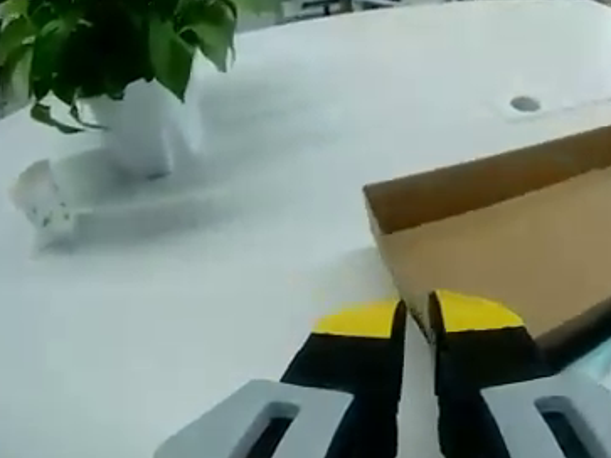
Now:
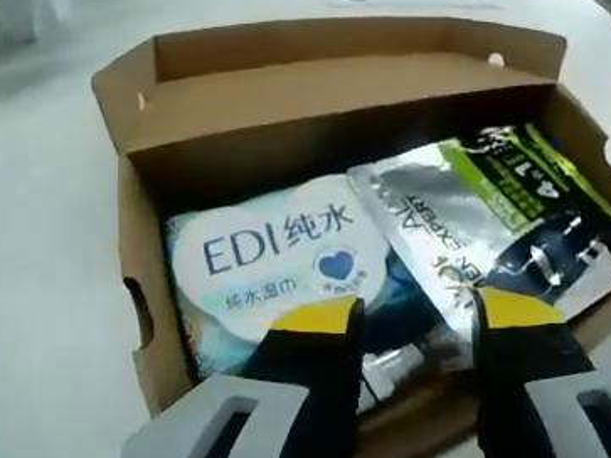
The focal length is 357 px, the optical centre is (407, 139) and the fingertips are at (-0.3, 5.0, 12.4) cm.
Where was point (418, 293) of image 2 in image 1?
out of view
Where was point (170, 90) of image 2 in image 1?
[405, 242]
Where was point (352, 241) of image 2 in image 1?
out of view
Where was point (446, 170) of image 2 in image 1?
out of view
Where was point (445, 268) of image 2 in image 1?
out of view
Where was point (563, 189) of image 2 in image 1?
out of view
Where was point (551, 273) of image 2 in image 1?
out of view
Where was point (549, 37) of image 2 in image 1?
out of view
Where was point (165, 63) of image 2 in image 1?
[388, 214]
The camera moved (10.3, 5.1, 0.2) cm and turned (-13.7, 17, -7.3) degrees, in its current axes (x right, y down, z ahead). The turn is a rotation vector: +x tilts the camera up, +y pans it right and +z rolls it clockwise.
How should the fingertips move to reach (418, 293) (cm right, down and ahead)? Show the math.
In image 1: out of view, so can't triangulate
Estimated depth ≈ 16.2 cm
Right of the camera ≈ 0.5 cm
Down from the camera ≈ 7.5 cm
Offset = (right, down, depth) - fingertips = (0.5, 7.5, 16.2) - (-0.3, 5.0, 12.4) = (0.8, 2.5, 3.8) cm
Is that point where the fingertips would close? no
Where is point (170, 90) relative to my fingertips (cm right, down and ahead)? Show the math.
In image 1: (405, 242)
Lens distortion: too large to triangulate
Estimated depth ≈ 22.4 cm
Right of the camera ≈ -17.8 cm
Down from the camera ≈ -3.7 cm
Offset = (right, down, depth) - fingertips = (-17.8, -3.7, 22.4) - (-0.3, 5.0, 12.4) = (-17.5, -8.7, 10.0) cm
Is that point where the fingertips would close? no
